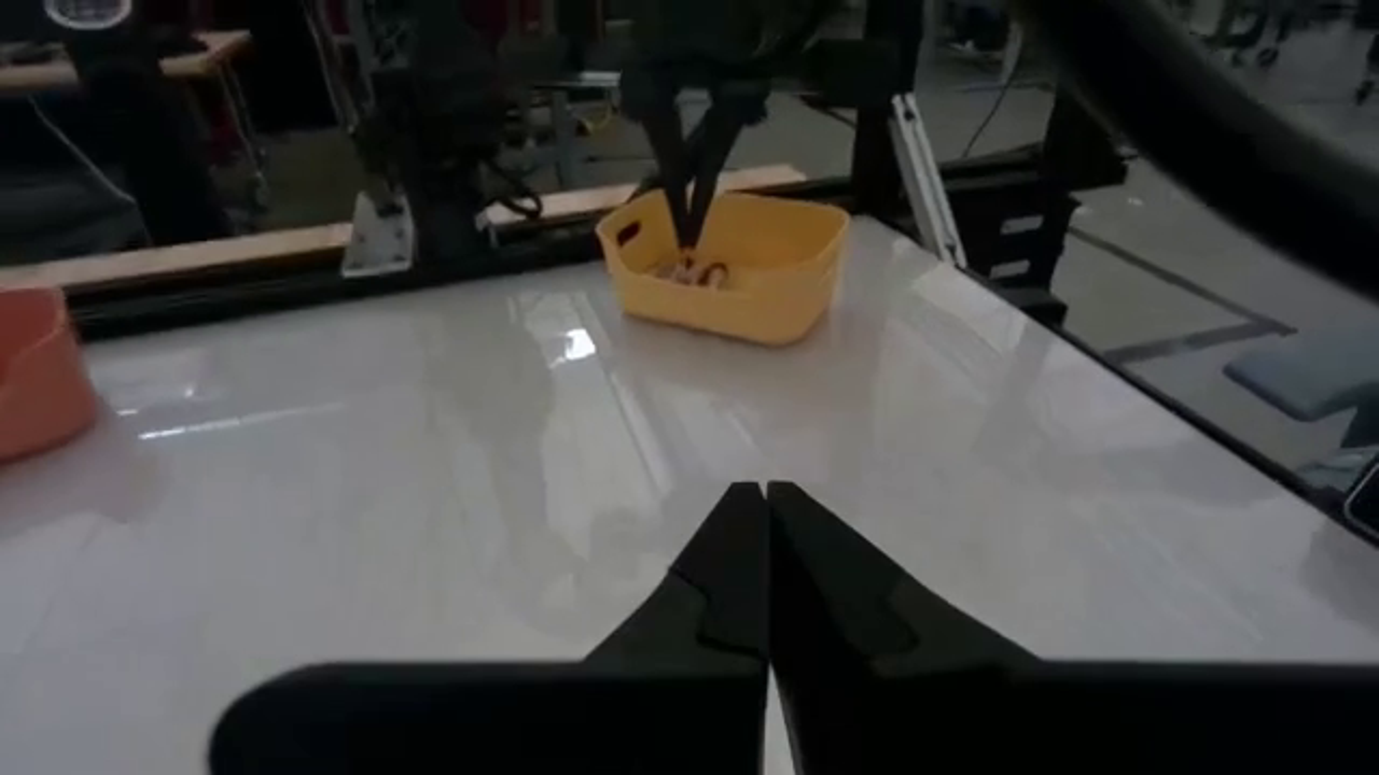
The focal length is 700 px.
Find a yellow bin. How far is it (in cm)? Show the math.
Position in the image: (772, 237)
Edge pixels: (603, 249), (836, 280)
Size in pixels = √((836 − 603)² + (280 − 249)²) = 235 px
Real size ≈ 15.0 cm
Distance = focal length × real size ÷ size in pixels = 700 × 15.0 ÷ 235 = 44.7 cm
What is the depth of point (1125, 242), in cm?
262.5
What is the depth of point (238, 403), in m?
0.412
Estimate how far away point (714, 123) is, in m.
0.337
